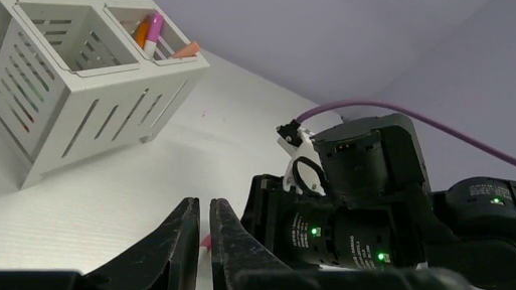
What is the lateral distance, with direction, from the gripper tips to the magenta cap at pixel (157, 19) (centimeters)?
6.0 centimeters left
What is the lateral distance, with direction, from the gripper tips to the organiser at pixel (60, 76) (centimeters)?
10.8 centimeters left
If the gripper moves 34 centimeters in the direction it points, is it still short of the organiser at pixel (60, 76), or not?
no
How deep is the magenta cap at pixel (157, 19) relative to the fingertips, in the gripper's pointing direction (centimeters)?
30.4 centimeters
